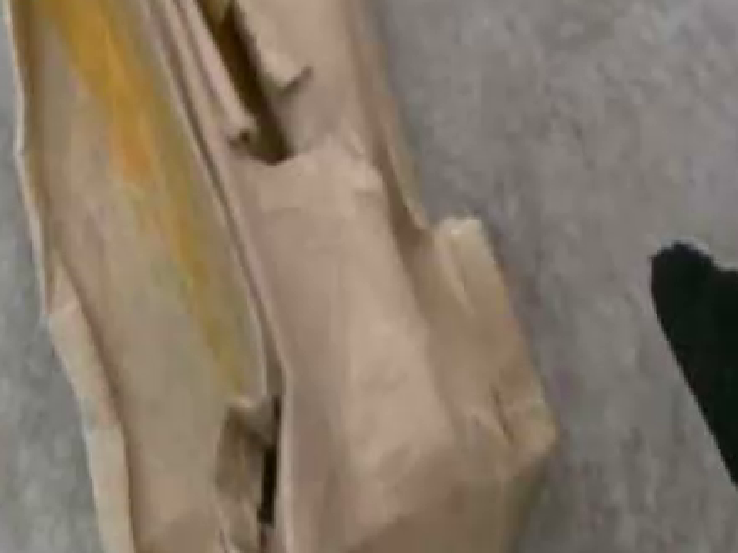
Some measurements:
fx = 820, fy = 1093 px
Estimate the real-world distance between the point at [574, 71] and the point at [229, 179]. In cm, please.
Straight line: 8.6 cm.
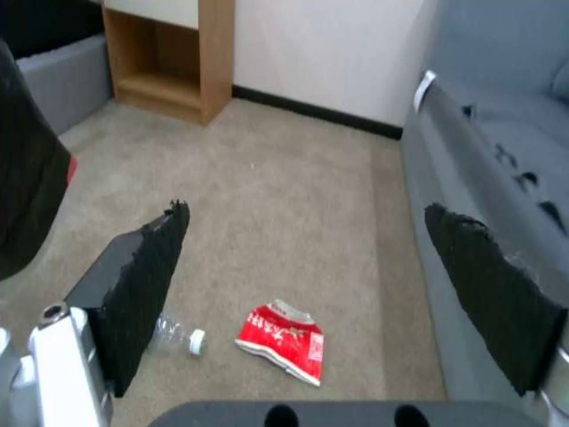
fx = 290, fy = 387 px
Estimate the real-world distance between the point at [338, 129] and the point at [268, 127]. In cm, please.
Straight line: 33.1 cm.
